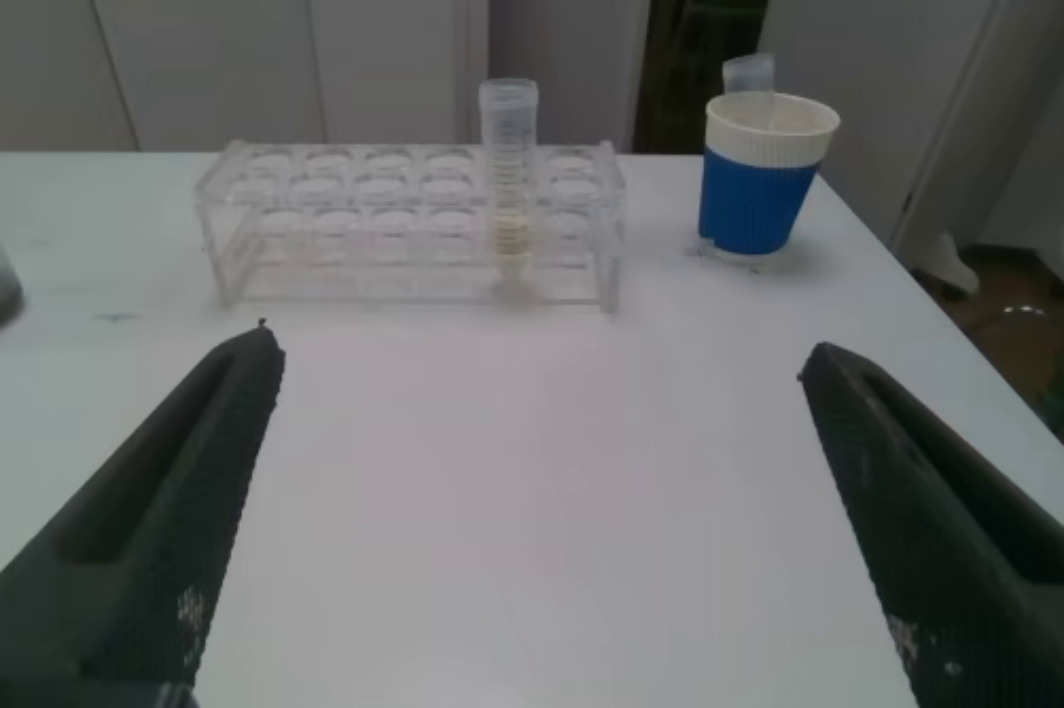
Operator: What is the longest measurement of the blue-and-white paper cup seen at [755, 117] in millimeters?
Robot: about 103 millimetres
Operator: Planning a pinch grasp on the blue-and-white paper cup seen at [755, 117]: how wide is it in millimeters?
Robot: about 62 millimetres
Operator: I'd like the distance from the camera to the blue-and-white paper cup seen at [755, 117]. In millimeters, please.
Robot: about 433 millimetres
